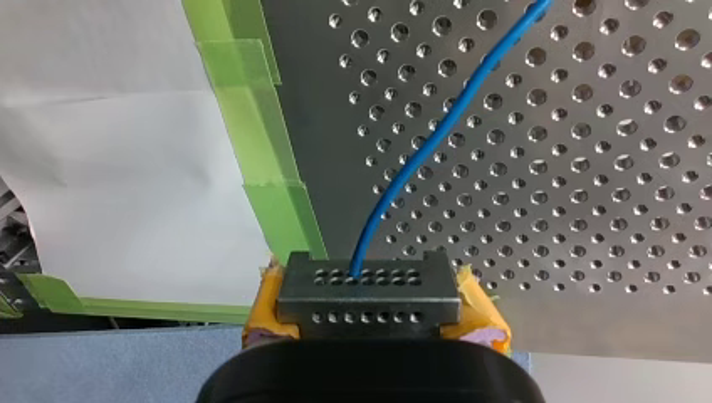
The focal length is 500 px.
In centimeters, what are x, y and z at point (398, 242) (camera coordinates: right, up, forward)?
(2.7, -1.8, 33.4)

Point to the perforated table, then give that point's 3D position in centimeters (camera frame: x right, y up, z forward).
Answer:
(588, 209), at (12.7, 0.4, 28.0)

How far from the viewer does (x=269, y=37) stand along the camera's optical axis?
0.264 m

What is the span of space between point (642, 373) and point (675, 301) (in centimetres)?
16.6

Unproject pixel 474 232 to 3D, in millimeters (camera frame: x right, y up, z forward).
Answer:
(72, -10, 312)

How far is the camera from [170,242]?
0.404 metres

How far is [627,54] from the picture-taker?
0.739 feet

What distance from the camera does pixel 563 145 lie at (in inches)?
10.35

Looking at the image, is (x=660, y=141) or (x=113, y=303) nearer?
(x=660, y=141)

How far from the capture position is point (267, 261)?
38.5cm

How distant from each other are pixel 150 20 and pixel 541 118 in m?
0.215

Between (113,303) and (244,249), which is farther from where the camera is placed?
(113,303)

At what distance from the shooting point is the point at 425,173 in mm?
297

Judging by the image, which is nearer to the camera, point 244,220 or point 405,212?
point 405,212

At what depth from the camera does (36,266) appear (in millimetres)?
488

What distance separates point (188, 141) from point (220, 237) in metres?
0.083

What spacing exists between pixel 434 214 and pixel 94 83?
0.758 feet

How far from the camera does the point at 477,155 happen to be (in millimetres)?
281
